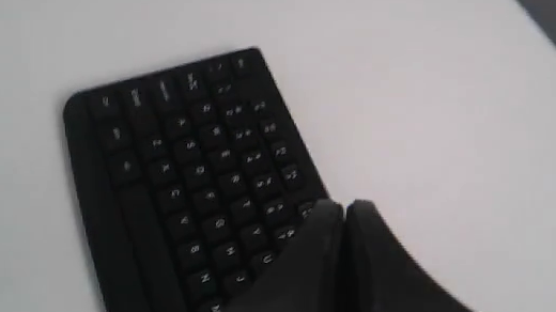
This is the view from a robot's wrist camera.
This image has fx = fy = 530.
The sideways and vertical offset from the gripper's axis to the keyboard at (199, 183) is 8.8 cm to the left and 8.5 cm down.
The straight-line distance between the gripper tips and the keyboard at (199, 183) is 23.9 cm.
